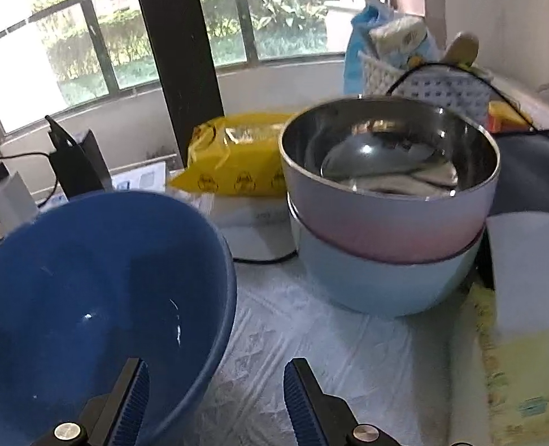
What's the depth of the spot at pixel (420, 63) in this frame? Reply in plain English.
About 24.2 cm.
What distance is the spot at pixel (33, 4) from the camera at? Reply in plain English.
Its depth is about 120.7 cm.
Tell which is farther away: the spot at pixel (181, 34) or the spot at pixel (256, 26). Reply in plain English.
The spot at pixel (256, 26) is more distant.
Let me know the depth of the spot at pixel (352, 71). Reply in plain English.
The spot at pixel (352, 71) sits about 33.1 cm away.
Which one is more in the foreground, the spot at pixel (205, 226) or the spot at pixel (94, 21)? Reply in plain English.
The spot at pixel (205, 226) is closer to the camera.
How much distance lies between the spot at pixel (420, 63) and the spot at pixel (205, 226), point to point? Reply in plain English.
Roughly 21.8 cm in a straight line.
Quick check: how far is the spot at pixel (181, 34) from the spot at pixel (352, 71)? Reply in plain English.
Best guess: 20.1 cm.
